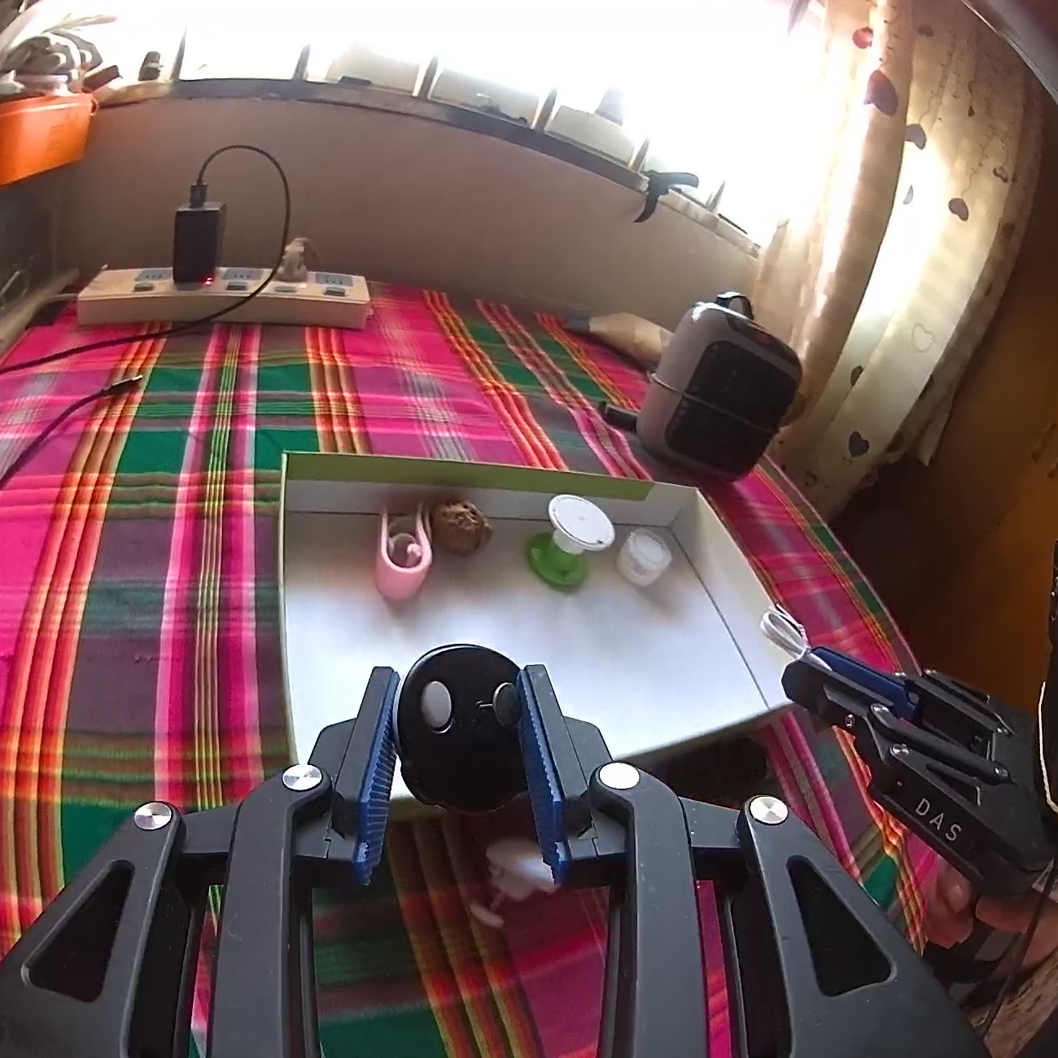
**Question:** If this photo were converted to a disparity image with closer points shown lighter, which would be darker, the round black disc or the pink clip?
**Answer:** the pink clip

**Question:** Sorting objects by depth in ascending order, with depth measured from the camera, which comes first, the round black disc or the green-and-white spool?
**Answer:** the round black disc

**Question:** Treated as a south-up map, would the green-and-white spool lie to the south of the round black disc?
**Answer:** yes

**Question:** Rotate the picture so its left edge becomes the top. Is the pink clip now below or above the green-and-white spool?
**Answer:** above

